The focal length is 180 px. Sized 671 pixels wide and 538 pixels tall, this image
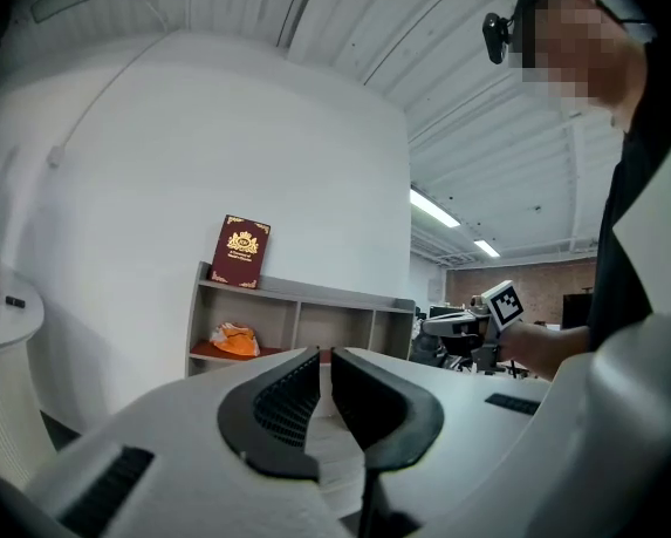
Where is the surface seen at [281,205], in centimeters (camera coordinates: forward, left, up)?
(67.1, 21.7, 25.7)

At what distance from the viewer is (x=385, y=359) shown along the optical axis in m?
0.09

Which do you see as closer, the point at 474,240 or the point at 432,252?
the point at 474,240

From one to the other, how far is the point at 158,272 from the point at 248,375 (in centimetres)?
68.0

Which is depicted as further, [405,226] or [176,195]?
[405,226]

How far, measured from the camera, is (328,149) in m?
0.80

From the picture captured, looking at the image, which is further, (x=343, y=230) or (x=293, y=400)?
(x=343, y=230)

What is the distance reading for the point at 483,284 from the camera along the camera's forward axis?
418.3 centimetres

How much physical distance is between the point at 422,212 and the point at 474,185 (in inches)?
40.61

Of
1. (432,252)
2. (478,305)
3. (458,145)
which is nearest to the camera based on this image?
(478,305)

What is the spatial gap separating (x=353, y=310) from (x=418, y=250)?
13.418 ft

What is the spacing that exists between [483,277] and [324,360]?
18.006ft

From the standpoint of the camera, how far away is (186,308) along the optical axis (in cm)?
48.9

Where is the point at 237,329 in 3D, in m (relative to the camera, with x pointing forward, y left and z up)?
(0.511, 0.315, -0.201)

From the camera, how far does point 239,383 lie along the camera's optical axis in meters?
0.06

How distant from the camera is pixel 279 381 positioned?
70mm

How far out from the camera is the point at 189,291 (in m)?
0.50

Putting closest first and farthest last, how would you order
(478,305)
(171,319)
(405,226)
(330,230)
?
(478,305) → (171,319) → (330,230) → (405,226)

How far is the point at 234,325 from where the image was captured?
533mm

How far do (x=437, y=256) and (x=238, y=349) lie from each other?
5166mm

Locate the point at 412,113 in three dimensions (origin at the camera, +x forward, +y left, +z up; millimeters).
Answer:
(1213, -724, 1389)

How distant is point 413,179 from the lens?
7.029 ft

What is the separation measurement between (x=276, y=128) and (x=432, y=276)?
5.42m
